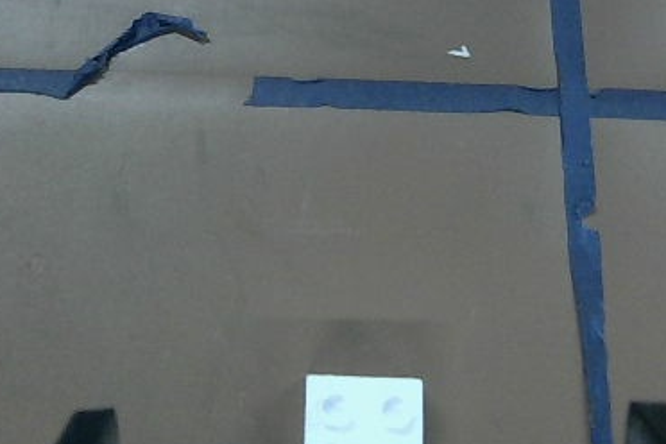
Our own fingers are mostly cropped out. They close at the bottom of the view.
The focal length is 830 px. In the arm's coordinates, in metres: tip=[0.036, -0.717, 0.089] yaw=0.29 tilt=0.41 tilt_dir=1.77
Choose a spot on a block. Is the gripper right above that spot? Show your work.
Block: at (364, 421)
Spot straight below the gripper: (345, 423)
Error right in the picture: about 0.005 m
Error up in the picture: about 0.000 m
Picture right, in the arm's axes = (cos(yaw), sin(yaw)) = (cos(0.29), sin(0.29)) = (0.958, 0.286)
Picture up, in the arm's axes = (-sin(yaw), cos(yaw)) = (-0.286, 0.958)
Move = error right * picture right + error up * picture up = 0.005 * (0.958, 0.286) + 0.000 * (-0.286, 0.958) = (0.005, 0.001) m
New position = tip + move = (0.036, -0.717) + (0.005, 0.001) = (0.041, -0.716) m
Length of the move = sqrt(0.005^2 + 0.001^2) = 0.005 m
Lined up (within 0.02 m)? 0.005 < 0.02, so yes
